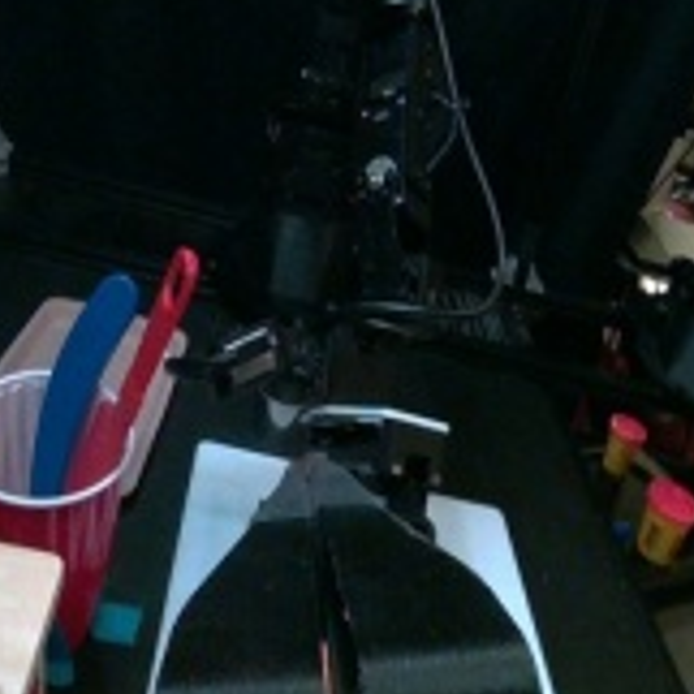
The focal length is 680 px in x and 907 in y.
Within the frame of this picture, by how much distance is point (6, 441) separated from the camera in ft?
1.27

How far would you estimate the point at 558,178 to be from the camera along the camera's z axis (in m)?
0.90

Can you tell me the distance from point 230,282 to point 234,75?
0.734ft

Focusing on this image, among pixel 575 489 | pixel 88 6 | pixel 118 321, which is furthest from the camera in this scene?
pixel 88 6

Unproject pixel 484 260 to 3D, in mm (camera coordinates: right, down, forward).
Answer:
(186, -87, 947)

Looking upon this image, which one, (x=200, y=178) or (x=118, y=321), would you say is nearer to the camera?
(x=118, y=321)

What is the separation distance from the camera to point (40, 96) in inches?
33.46

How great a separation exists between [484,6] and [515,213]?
0.677ft

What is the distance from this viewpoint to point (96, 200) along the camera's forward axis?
84.2 centimetres

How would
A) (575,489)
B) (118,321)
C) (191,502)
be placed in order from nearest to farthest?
(118,321) < (191,502) < (575,489)

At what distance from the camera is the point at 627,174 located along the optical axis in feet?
2.90

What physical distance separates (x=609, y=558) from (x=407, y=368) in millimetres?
249

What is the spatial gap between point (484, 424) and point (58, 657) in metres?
0.45

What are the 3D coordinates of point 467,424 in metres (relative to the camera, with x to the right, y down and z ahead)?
(0.120, 0.060, 0.693)

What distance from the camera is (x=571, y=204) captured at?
0.91 meters

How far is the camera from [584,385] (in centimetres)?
80.8

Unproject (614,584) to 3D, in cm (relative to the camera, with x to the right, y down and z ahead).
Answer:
(22.3, 15.0, 57.8)

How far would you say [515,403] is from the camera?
2.466ft

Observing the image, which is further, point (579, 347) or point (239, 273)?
point (579, 347)

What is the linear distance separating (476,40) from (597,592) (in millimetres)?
505

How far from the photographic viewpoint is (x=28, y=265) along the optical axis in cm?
70.6

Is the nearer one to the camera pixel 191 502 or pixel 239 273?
pixel 191 502

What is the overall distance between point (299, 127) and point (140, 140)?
0.857ft
